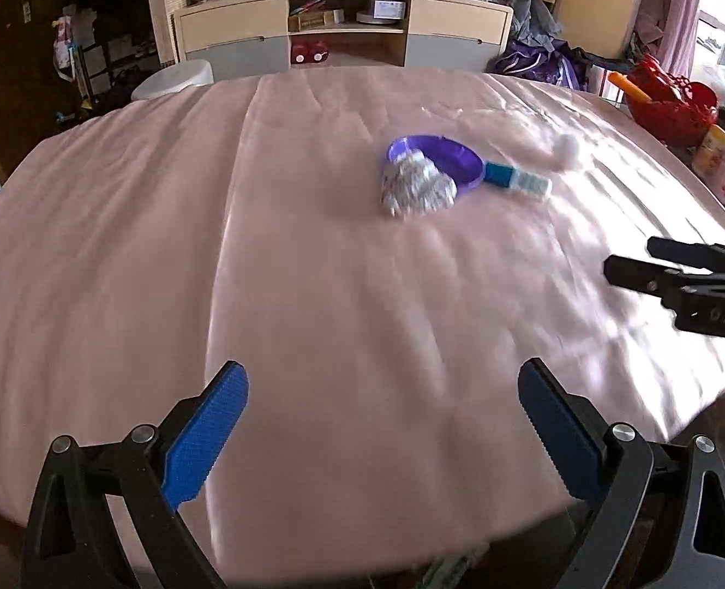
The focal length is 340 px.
- lens-to-white wad at <568, 149> distance (centimeters): 24.8
- the spot at pixel <528, 476> depth (centimeters): 12.5
- the purple bowl observed depth (centimeters): 26.0
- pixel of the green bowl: Green bowl not found.
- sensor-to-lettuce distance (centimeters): No lettuce in this image.
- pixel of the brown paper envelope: Not found.
- crumpled foil ball in view: YES.
- the pink tablecloth at <275, 256> observed depth (centimeters): 19.3
